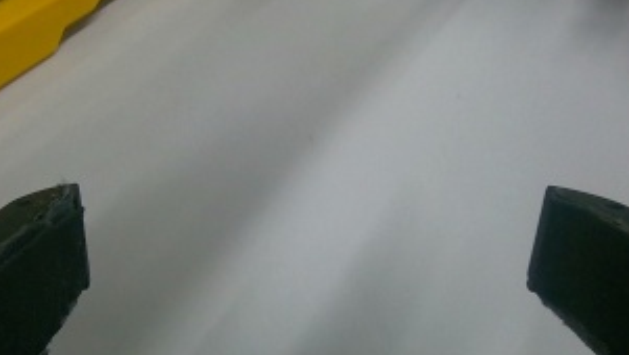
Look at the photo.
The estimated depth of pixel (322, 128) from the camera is 19.2 cm.
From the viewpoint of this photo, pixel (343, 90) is 20.5 cm away.
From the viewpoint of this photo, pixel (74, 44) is 19.7 cm away.
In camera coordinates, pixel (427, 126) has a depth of 20.0 cm.
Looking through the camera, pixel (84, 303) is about 13.7 cm away.
